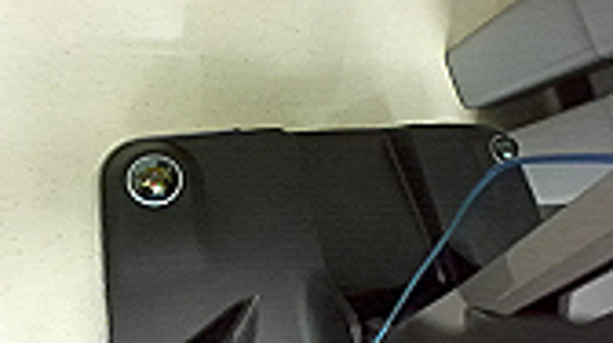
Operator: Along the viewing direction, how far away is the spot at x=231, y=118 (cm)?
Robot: 70.0 centimeters
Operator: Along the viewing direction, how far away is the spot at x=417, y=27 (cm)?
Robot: 98.5 centimeters
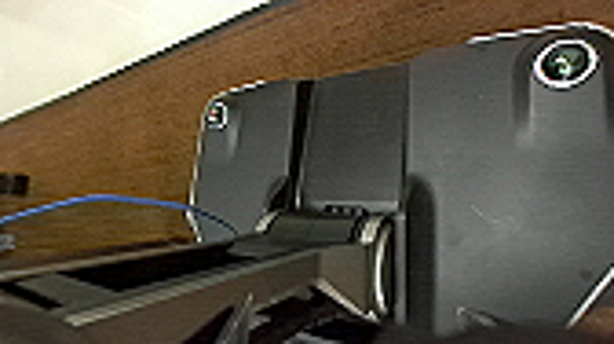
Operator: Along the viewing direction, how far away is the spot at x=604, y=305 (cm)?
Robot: 34.4 centimeters
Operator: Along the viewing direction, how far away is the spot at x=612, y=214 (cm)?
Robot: 34.6 centimeters
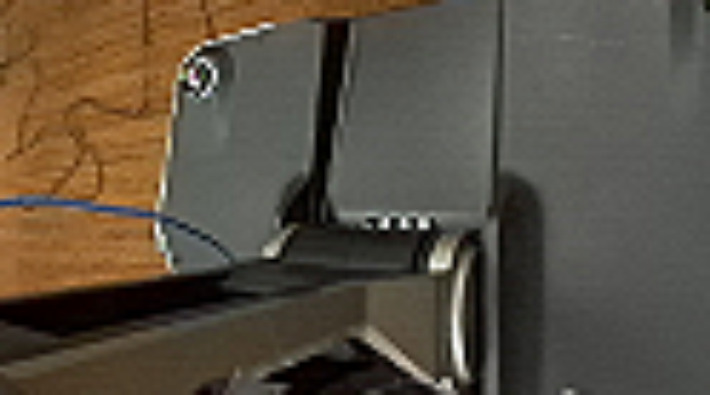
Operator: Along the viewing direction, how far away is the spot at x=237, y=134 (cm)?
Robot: 60.3 centimeters
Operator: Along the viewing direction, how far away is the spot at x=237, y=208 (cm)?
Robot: 58.7 centimeters
